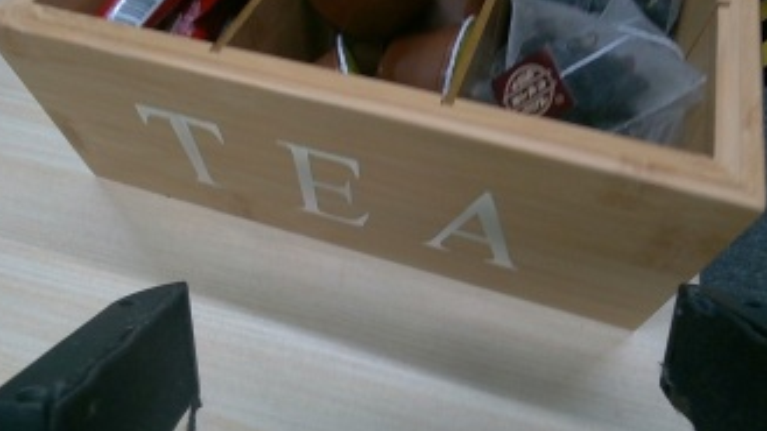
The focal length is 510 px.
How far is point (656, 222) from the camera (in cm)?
13.2
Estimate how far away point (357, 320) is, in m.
0.184
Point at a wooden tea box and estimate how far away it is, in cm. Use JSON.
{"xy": [572, 215], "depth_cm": 14.1}
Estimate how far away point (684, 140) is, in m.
0.143
